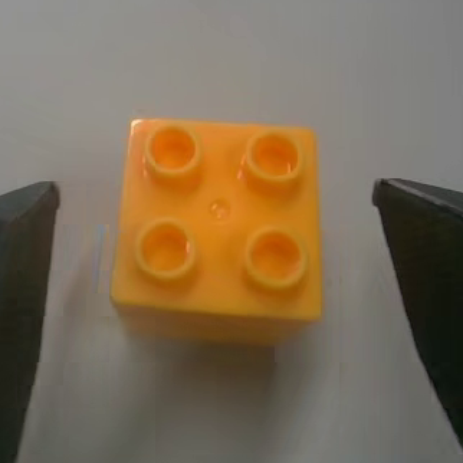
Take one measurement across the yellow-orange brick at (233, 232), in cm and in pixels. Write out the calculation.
Real size ≈ 3.1 cm
Edge pixels: (120, 226), (318, 237)
Size in pixels = √((318 − 120)² + (237 − 226)²) = 198 px
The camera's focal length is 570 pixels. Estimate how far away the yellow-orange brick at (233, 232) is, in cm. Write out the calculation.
Depth = focal length × real size / size in pixels = 570 × 3.1 / 198 = 8.9 cm
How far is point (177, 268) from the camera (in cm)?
8.6
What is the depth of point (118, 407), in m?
0.103
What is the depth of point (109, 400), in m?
0.103
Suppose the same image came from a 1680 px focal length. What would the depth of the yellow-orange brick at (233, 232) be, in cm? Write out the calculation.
Depth = focal length × real size / size in pixels = 1680 × 3.1 / 198 = 26.3 cm
